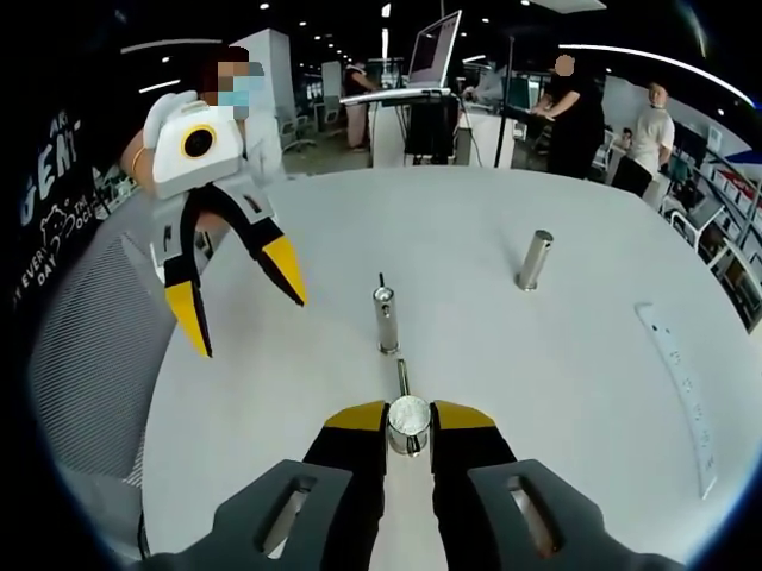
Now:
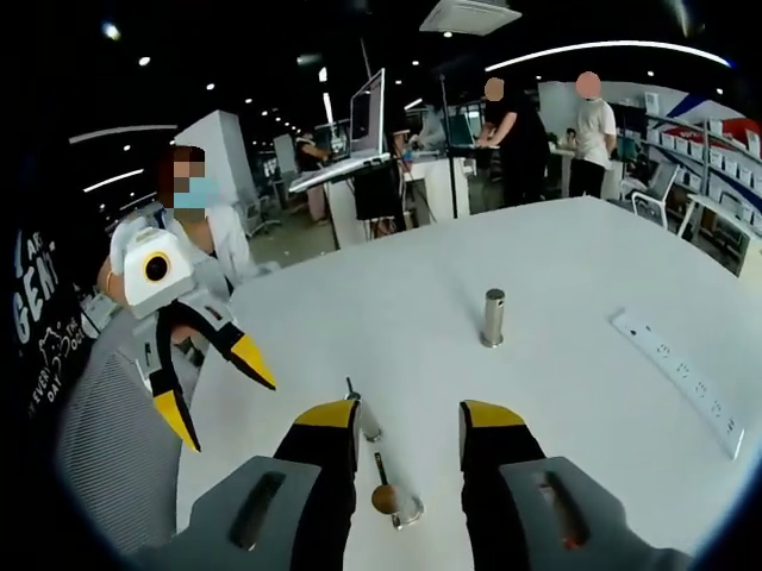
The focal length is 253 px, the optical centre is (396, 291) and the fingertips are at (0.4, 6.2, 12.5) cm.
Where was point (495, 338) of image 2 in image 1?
[529, 283]
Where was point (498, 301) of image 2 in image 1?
[545, 243]
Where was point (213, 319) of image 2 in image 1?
[250, 211]
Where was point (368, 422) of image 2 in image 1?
[394, 330]
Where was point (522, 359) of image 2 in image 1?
[548, 313]
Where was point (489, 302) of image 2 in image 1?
[536, 242]
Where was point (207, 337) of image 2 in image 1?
[238, 230]
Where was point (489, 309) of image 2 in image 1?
[534, 249]
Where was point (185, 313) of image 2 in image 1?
[218, 199]
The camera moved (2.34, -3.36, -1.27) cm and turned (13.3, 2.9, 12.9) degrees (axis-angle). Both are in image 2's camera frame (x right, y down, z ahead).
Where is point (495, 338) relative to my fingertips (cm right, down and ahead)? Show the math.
Same point in image 1: (529, 283)
Lens distortion: too large to triangulate
Depth by eye ≈ 25.6 cm
Right of the camera ≈ 10.8 cm
Down from the camera ≈ 5.1 cm
From the fingertips = (right, down, depth) - fingertips = (10.8, 5.1, 25.6) - (0.4, 6.2, 12.5) = (10.4, -1.1, 13.1) cm
Would the fingertips close on that exact spot? no
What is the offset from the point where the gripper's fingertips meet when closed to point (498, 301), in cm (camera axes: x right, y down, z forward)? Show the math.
Same point in image 1: (545, 243)
Lens distortion: too large to triangulate
Depth by eye ≈ 23.0 cm
Right of the camera ≈ 9.8 cm
Down from the camera ≈ 1.0 cm
From the fingertips = (right, down, depth) - fingertips = (9.8, 1.0, 23.0) - (0.4, 6.2, 12.5) = (9.4, -5.2, 10.5) cm
Would the fingertips close on that exact spot? no
